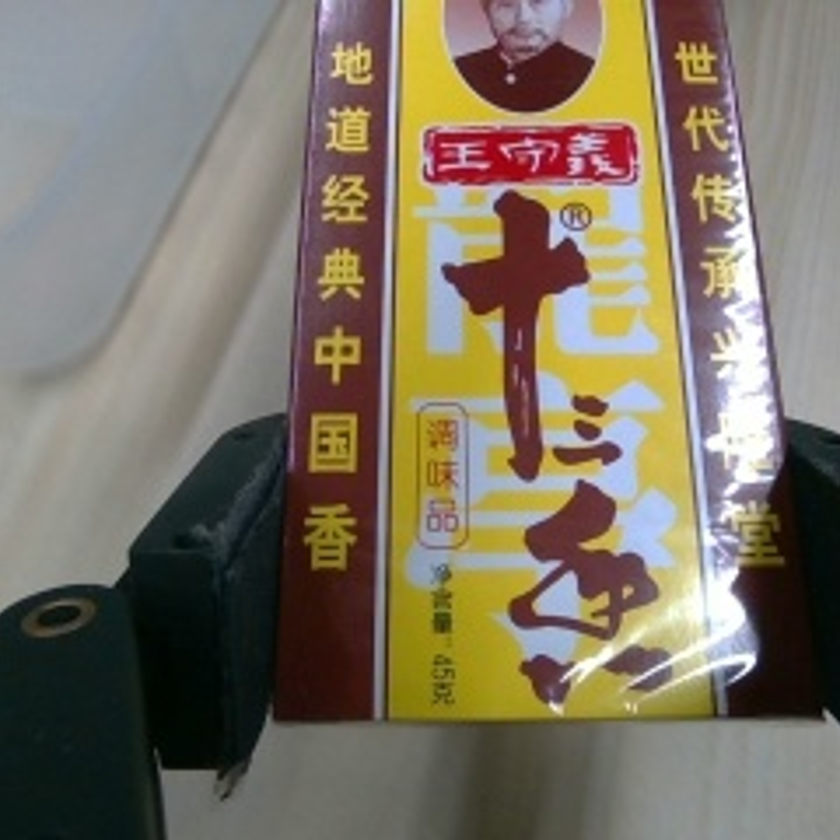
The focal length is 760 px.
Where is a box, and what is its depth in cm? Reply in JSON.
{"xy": [540, 565], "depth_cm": 7.6}
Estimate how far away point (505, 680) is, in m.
0.07
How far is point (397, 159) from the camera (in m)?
0.09
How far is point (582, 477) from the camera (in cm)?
7.9
